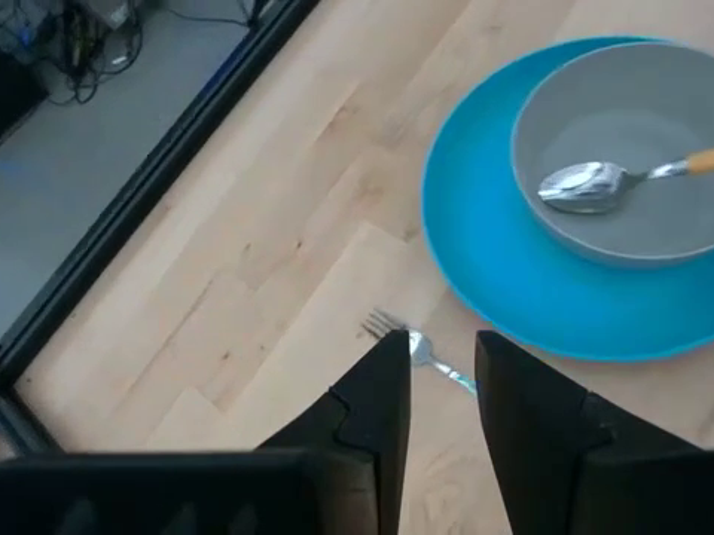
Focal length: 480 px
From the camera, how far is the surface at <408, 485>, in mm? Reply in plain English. The surface at <408, 485> sits about 321 mm away.
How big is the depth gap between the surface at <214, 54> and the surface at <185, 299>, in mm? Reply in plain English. 1453 mm.
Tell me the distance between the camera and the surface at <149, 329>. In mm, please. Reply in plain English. Its depth is about 446 mm.
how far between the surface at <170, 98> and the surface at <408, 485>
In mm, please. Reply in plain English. I'd say 1919 mm.
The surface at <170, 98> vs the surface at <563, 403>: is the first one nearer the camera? No
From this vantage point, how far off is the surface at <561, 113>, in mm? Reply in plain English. Estimated at 339 mm.
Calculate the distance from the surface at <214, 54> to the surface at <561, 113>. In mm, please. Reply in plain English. roughly 1843 mm
